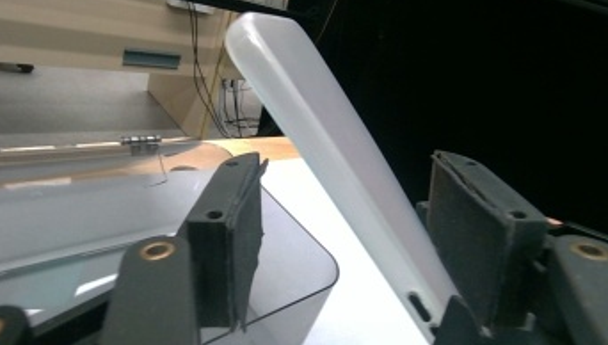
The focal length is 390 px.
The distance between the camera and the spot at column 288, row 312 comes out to 21.1 centimeters.
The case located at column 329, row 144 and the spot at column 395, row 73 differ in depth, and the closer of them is the case located at column 329, row 144.
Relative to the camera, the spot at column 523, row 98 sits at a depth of 99.2 centimeters.
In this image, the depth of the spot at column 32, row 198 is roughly 26.0 centimeters.
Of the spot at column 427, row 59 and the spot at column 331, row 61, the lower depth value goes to the spot at column 427, row 59.
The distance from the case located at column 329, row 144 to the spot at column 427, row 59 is 121.9 centimeters.
